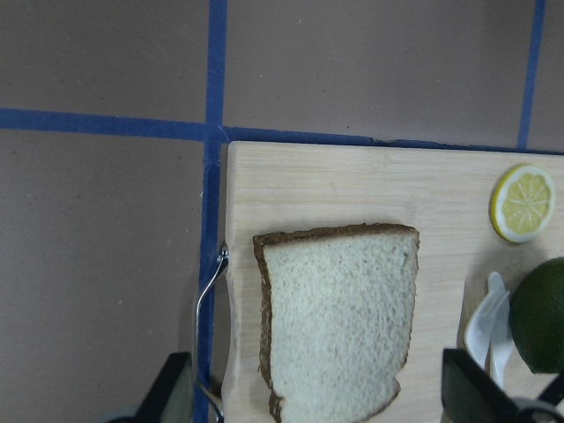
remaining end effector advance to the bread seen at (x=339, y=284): 9.3 centimetres
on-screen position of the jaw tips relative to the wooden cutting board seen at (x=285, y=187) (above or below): Below
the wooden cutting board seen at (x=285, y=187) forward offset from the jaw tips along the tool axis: 9.0 centimetres
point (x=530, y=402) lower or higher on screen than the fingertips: Lower
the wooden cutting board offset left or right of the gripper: Left by 1.1 centimetres
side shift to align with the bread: Right by 2.2 centimetres
